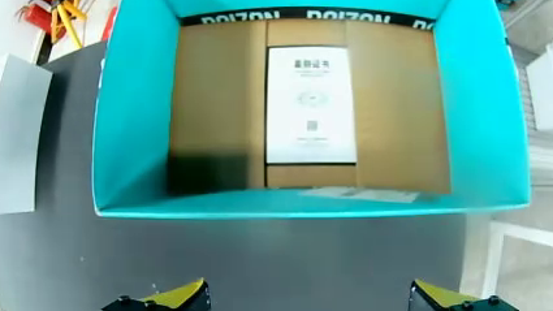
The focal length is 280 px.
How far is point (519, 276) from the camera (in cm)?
77.1
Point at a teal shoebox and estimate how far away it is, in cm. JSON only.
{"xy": [134, 90], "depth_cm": 24.9}
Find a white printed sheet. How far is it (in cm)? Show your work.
Pixel: (311, 106)
Endpoints: (266, 105), (353, 105)
Size in pixels = 353 - 266 = 87 px
Physical size ≈ 11.5 cm
Depth = focal length × physical size / size in pixels = 280 × 11.5 / 87 = 37.0 cm
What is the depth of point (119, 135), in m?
0.228
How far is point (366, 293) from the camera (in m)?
0.353
